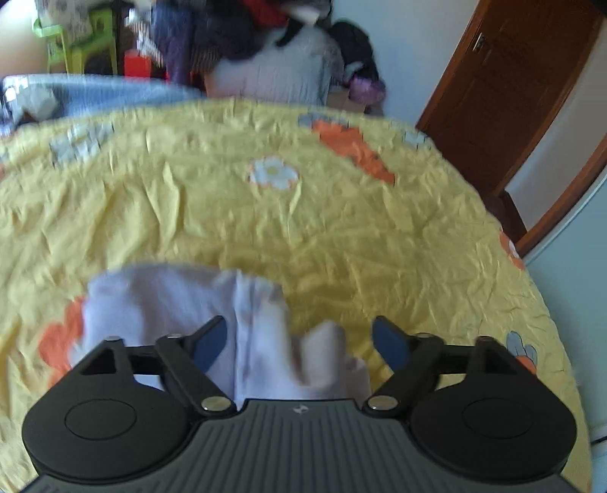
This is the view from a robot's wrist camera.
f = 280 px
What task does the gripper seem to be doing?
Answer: Folding or handling a cloth
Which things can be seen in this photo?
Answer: A bed with a yellow cover, a pale lilac piece of clothing or cloth, a brown door, a pile of fabrics and bags, a small green chair and a black gripper.
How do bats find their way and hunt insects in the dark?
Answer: Many bats use echolocation, making high-pitched calls and listening for the echoes.
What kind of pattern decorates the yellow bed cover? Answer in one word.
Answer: Floral
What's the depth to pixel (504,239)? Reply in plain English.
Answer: The camera sees pixel (504,239) at a depth of 38.6 cm.
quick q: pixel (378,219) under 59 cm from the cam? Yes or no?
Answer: Yes.
